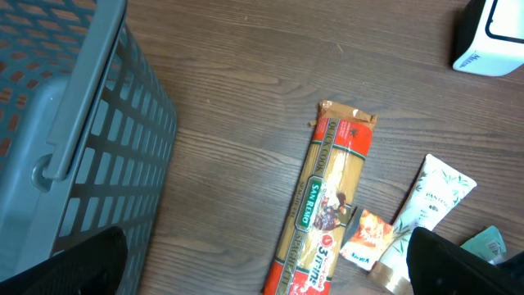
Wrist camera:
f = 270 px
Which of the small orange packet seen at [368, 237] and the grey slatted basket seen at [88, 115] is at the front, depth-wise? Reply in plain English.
It looks like the grey slatted basket is nearer.
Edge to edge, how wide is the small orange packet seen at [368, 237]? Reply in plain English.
The small orange packet seen at [368, 237]: about 59mm.
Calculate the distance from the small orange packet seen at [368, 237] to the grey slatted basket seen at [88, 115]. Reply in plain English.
~360mm
